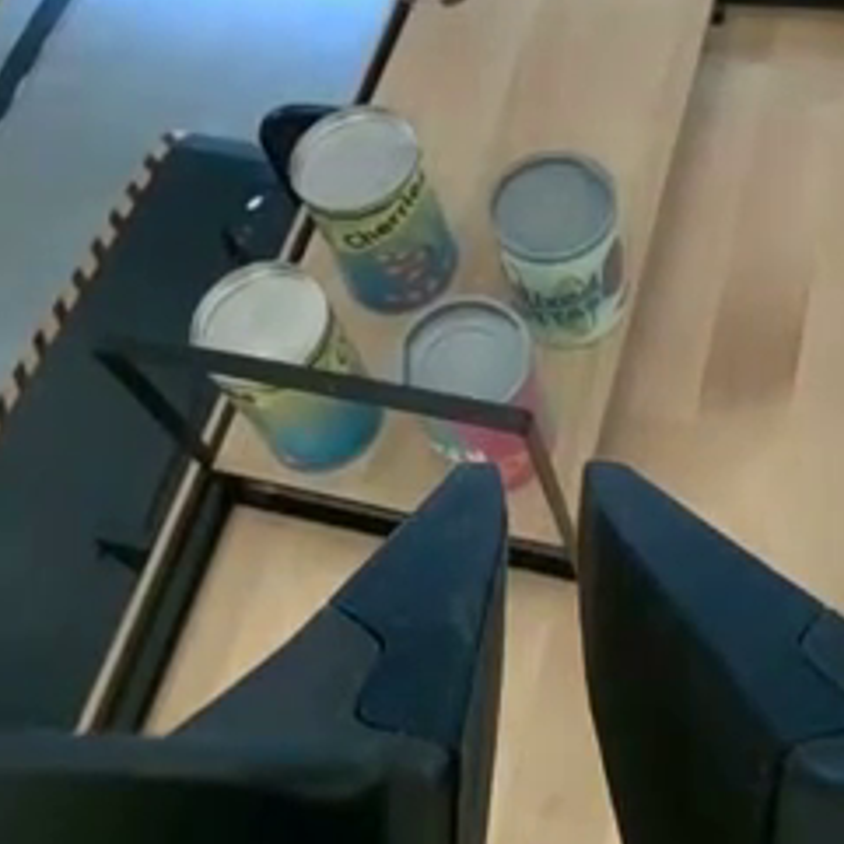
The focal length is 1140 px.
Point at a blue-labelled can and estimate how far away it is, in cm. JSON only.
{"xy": [551, 211], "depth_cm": 55.2}
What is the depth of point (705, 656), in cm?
6.8
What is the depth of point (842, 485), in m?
0.573
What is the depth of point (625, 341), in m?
0.602
